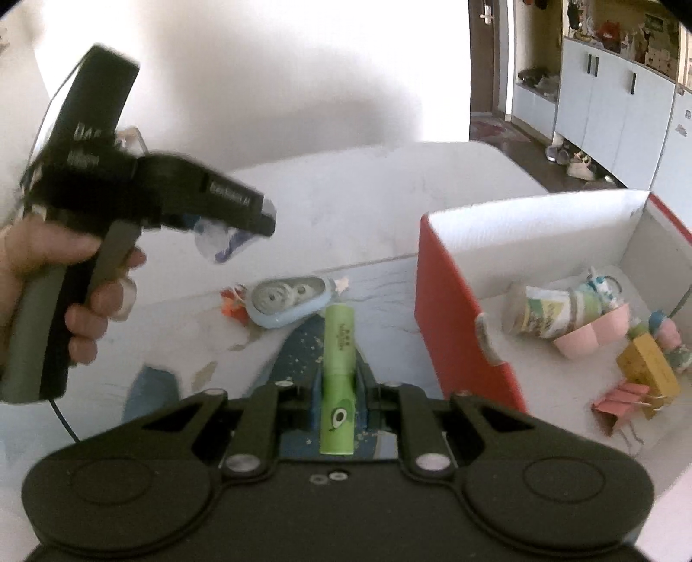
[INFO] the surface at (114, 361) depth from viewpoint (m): 0.283
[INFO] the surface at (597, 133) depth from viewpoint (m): 1.343
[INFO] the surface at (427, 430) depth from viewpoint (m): 0.069
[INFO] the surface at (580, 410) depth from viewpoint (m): 0.185
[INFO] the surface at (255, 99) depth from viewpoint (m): 0.909
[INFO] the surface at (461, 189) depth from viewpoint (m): 0.387
